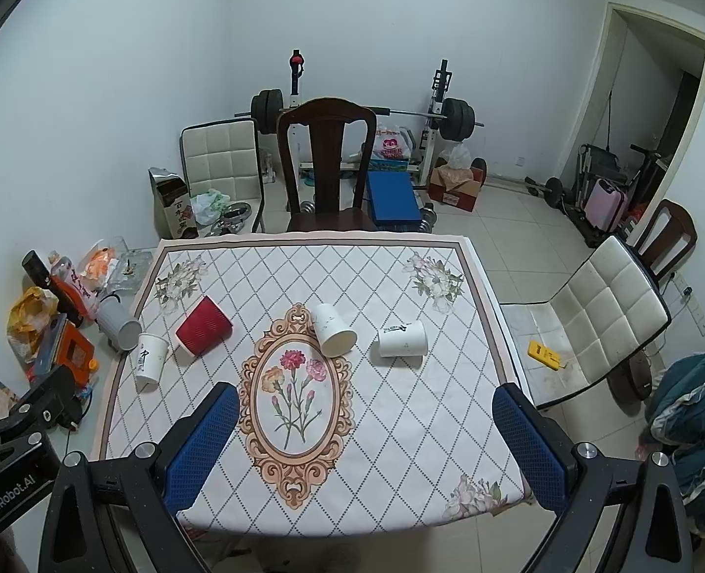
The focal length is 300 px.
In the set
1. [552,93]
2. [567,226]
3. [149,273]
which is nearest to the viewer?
[149,273]

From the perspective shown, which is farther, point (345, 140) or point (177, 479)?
point (345, 140)

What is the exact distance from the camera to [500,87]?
1.913 meters

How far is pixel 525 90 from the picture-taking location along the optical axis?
6.235ft

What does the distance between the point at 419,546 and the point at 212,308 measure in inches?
44.13

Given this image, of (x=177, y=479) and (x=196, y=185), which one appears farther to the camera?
(x=196, y=185)

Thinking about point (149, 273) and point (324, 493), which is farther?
point (149, 273)

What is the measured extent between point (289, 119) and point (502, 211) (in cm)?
199.9

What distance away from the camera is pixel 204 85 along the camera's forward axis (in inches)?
53.80

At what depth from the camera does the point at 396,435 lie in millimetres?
501

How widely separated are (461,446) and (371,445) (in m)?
0.172

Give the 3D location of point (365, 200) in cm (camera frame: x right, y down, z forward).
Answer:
(8.5, -57.0, 196.2)

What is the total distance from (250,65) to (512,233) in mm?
2387

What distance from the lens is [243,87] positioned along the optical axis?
180.9 cm

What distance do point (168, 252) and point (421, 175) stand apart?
6.841ft

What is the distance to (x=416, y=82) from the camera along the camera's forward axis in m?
1.915

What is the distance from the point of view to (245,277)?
2.397 ft

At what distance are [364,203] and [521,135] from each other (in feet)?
5.767

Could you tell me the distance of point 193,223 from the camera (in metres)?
1.247

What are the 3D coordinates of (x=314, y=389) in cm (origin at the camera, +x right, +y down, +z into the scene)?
(-7.4, 19.6, 55.5)

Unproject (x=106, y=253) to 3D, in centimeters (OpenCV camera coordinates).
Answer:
(-76.6, -11.2, 71.0)

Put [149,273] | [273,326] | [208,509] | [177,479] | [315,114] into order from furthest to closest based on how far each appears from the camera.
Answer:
1. [315,114]
2. [149,273]
3. [273,326]
4. [208,509]
5. [177,479]

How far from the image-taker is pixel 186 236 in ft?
4.116
